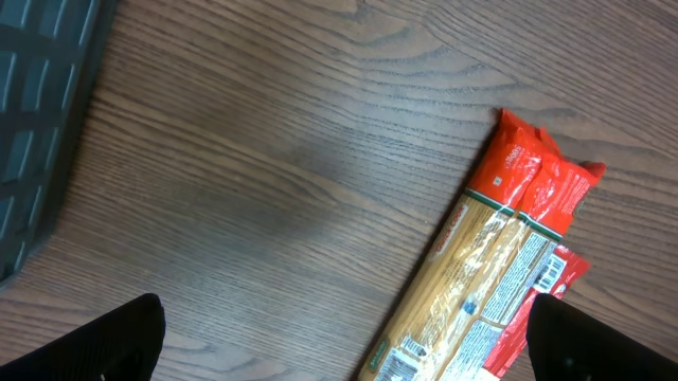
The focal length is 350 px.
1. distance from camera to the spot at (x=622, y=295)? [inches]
12.3 in
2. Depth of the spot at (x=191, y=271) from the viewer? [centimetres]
26.6 cm
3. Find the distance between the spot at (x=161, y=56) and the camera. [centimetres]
23.4 cm
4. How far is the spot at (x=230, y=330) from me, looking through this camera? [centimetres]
27.9 cm
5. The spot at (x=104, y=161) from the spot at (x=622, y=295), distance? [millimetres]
448 mm
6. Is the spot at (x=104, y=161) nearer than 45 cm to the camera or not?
Yes
